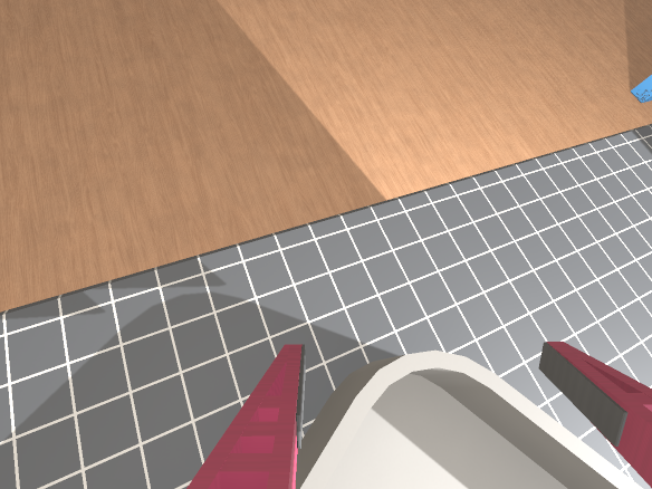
[request] Say whether the point at [428, 150] sits closer to the lens than the point at [195, 384] does. Reply YES or NO.
[reply] NO
[request] Between the point at [32, 87] and the point at [413, 337], which is at greater depth?
[reply] The point at [32, 87]
[request] Looking at this photo, what's the depth of the point at [413, 84] (inches)?
[reply] 45.1 inches
[request] How far from the camera would you say the point at [377, 288] is (inches)?
[reply] 5.4 inches
